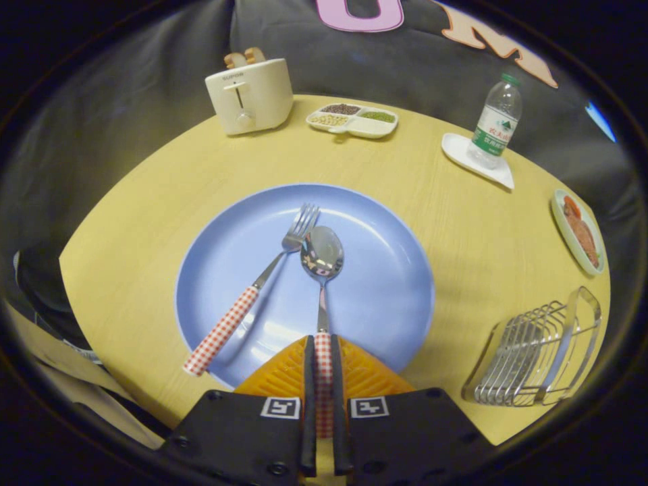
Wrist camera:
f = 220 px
Input: If I'm looking through this camera, how far away is point (x=241, y=121)?
A. 131.8 cm
B. 64.8 cm
C. 31.8 cm
Output: C
Input: If I'm looking through this camera, how far away is point (x=409, y=308)?
A. 15.5 cm
B. 8.8 cm
Output: A
Input: If I'm looking through this camera, how far away is point (x=238, y=303)?
A. 21.1 cm
B. 30.4 cm
C. 14.7 cm
Output: C
